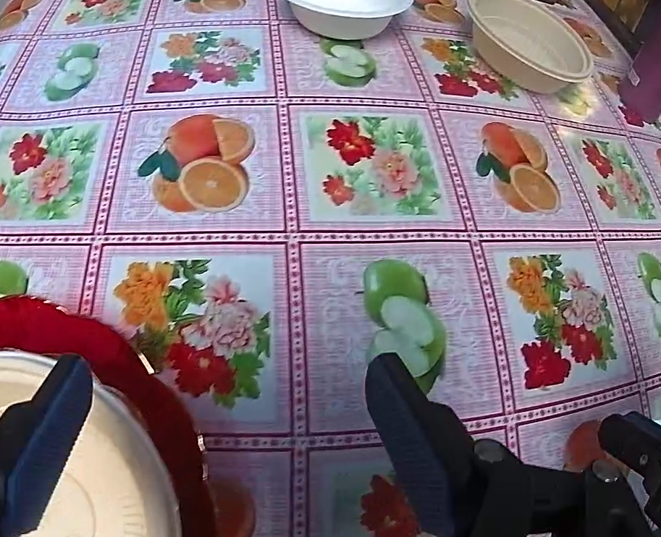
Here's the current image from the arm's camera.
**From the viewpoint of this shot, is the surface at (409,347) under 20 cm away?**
nope

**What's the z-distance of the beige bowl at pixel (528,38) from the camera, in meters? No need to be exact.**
approximately 0.42 m

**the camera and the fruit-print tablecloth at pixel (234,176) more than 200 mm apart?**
yep

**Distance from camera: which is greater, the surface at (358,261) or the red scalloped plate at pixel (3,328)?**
the surface at (358,261)

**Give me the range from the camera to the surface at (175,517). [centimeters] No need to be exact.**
approximately 14 cm

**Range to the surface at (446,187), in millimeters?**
approximately 307 mm

